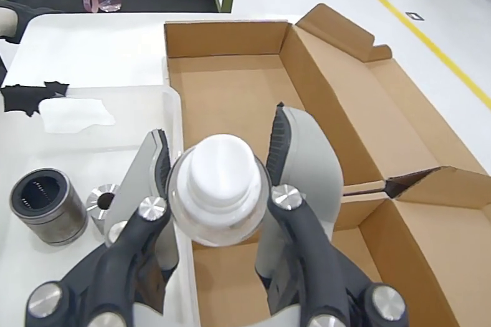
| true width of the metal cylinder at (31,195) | 4.9 centimetres |
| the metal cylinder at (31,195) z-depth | 28.1 centimetres |
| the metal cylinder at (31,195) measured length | 8.0 centimetres |
